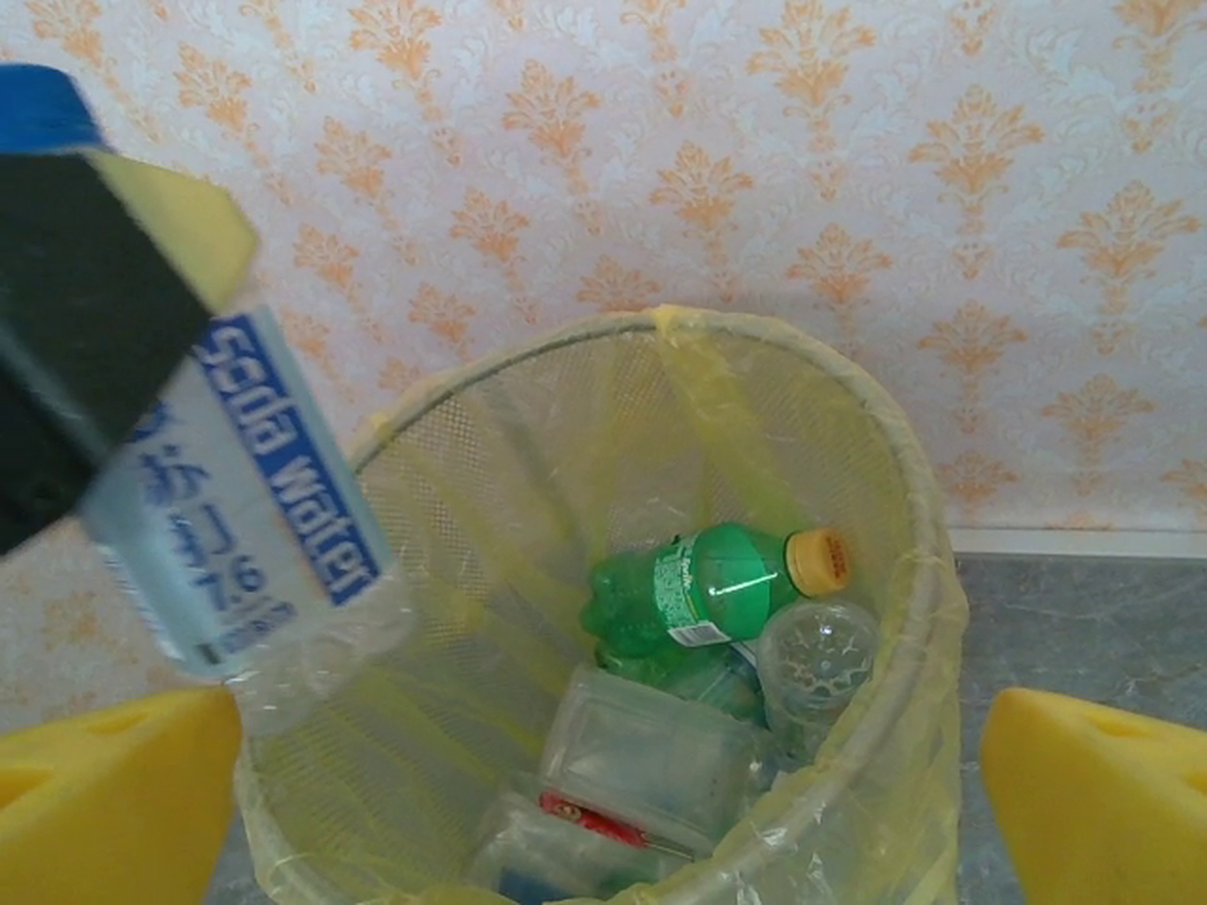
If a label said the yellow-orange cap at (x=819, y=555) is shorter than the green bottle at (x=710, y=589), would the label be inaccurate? no
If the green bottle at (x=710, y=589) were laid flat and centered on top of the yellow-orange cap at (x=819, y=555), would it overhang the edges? yes
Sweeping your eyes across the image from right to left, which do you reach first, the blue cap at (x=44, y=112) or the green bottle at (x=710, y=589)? the green bottle
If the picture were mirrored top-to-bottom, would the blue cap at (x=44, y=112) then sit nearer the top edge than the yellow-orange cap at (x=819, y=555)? no
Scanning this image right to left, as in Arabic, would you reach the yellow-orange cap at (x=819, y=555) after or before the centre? before
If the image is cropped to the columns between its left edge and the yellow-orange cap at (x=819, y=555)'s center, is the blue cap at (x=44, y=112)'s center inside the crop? yes
